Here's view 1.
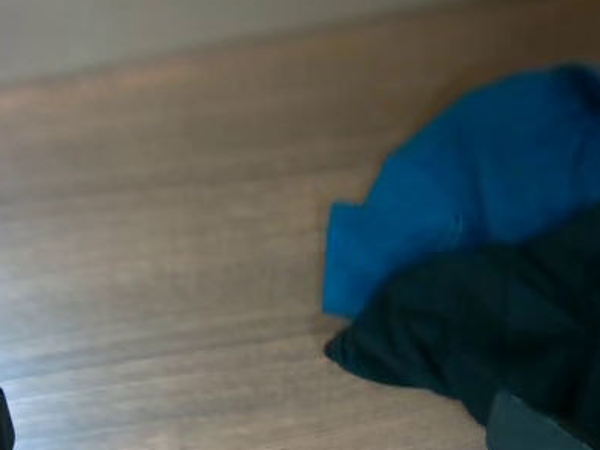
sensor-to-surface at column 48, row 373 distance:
12.4 inches
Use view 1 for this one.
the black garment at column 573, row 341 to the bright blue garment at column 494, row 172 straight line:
4.8 inches
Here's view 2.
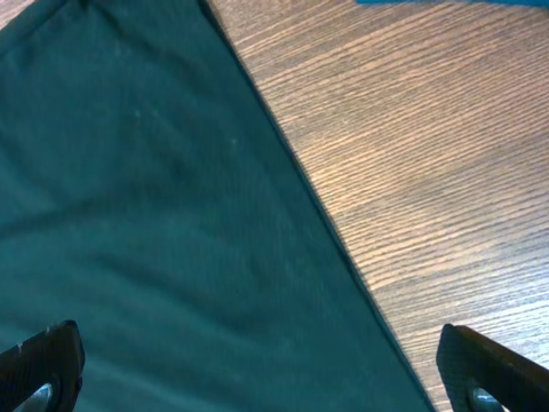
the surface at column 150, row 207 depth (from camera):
9.6 inches
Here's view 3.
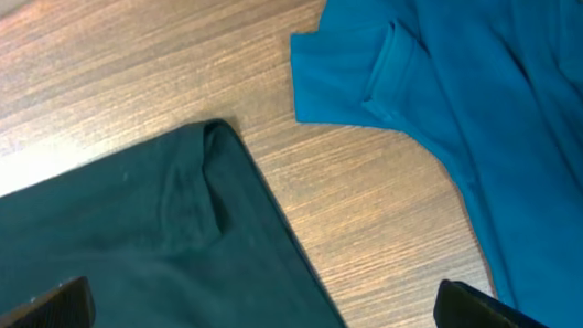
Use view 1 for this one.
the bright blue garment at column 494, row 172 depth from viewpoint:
14.3 inches
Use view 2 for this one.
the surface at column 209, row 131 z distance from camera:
9.1 inches
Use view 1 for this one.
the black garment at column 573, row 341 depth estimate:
12.6 inches
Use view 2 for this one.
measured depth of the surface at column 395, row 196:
8.4 inches
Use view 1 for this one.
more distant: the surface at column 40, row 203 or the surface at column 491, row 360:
the surface at column 40, row 203
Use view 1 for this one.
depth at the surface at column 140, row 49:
15.3 inches
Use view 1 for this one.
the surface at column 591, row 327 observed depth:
12.9 inches
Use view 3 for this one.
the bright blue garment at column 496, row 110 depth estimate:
11.9 inches
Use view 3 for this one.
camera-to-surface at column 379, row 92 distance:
12.1 inches
